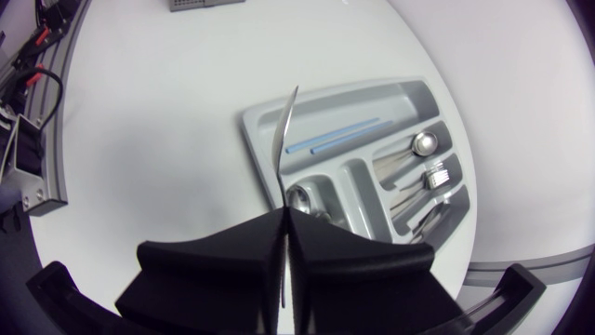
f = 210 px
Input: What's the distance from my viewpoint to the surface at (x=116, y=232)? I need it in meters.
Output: 0.170 meters.
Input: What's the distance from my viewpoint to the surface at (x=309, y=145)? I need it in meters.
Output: 0.271 meters.
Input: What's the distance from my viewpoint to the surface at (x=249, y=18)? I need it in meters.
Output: 0.305 meters.
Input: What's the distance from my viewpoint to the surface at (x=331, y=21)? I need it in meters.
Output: 0.372 meters.
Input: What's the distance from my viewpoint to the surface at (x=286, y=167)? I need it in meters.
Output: 0.255 meters.
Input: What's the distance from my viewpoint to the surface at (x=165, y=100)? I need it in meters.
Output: 0.228 meters.
